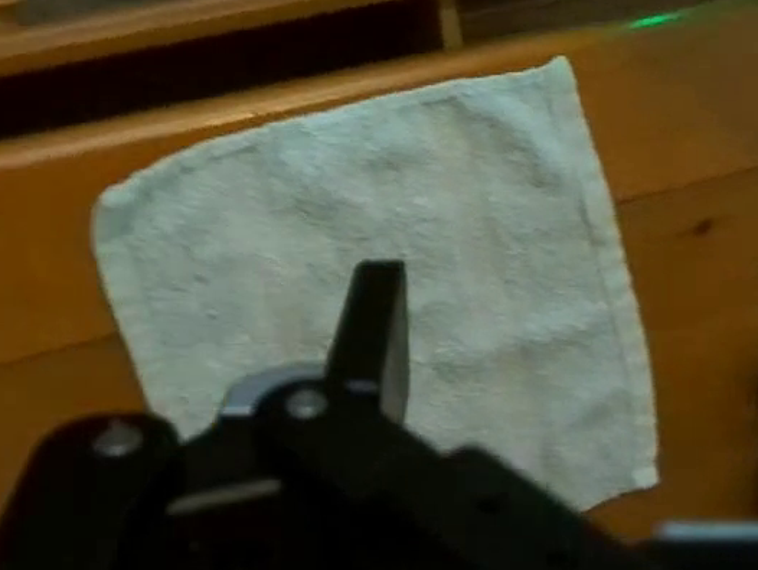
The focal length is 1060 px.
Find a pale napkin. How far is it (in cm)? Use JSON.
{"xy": [440, 176], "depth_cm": 48.6}
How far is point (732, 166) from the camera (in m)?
0.545
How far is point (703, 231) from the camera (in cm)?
54.5
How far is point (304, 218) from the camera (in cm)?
46.7
